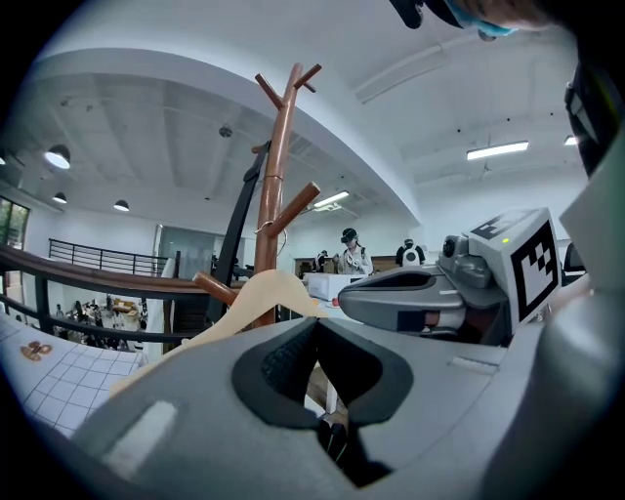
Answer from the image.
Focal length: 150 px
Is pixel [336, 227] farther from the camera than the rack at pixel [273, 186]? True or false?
true

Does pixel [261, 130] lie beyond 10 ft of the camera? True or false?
false

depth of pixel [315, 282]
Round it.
about 5 ft

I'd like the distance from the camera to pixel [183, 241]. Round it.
about 11 ft

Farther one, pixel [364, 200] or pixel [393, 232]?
pixel [364, 200]

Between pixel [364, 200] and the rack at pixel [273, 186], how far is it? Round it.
about 13 ft

